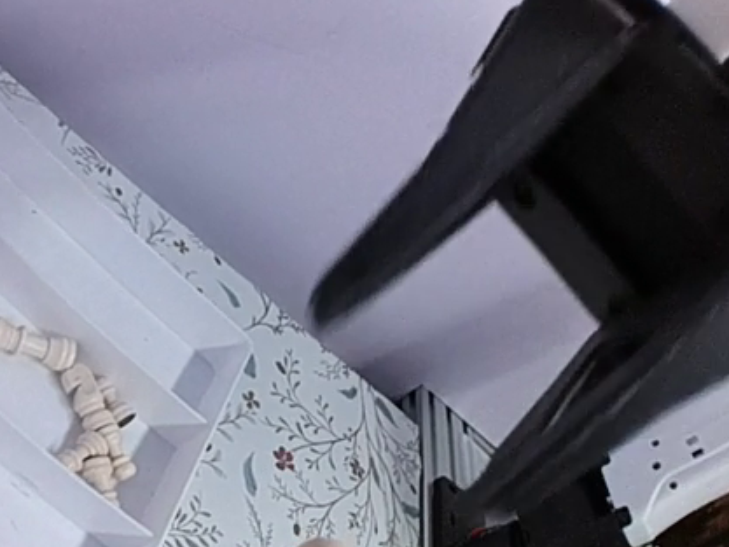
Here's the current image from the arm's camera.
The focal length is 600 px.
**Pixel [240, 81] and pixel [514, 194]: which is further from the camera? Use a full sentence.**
Between pixel [240, 81] and pixel [514, 194], the one lying at greater depth is pixel [240, 81].

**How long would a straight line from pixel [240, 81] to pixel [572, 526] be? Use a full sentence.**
The distance of pixel [240, 81] from pixel [572, 526] is about 41.9 cm.

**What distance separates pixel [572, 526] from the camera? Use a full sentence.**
The distance between the camera and pixel [572, 526] comes out to 36.1 cm.

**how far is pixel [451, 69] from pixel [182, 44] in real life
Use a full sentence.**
The direct distance between pixel [182, 44] and pixel [451, 69] works out to 21.8 cm.

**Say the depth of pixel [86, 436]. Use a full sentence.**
In this image, the depth of pixel [86, 436] is roughly 25.8 cm.

